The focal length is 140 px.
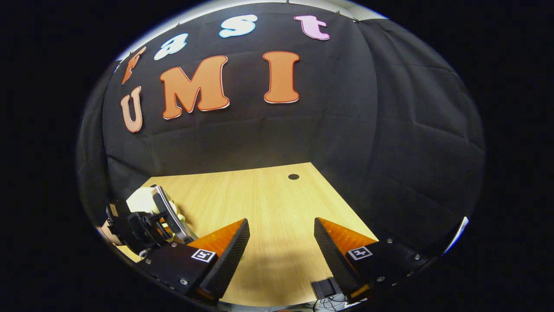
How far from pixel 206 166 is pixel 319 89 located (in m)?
0.755

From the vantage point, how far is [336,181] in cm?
81.5

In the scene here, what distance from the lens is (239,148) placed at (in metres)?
0.685

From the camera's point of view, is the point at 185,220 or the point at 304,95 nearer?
the point at 185,220

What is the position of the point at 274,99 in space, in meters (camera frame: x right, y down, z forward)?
(-0.012, -0.316, 0.588)

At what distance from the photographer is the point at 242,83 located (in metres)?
0.527

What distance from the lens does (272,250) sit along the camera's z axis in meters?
0.290

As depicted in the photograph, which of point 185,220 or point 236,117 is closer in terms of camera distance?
point 185,220

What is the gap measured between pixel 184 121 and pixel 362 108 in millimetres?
892

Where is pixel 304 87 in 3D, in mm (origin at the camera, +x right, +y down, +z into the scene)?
(133, -393, 575)

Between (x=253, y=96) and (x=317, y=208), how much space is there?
58.4 cm

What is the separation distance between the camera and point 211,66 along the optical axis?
44.9 centimetres

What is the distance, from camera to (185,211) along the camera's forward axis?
429mm

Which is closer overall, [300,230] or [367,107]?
[300,230]

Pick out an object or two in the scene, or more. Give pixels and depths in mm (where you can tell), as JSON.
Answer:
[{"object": "suitcase", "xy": [140, 199]}, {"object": "small black block", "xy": [323, 288]}, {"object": "wooden table", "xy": [268, 203], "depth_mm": 480}]

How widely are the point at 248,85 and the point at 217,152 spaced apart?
0.408 metres

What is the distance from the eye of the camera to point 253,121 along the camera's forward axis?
0.626 m

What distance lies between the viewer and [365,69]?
450 millimetres
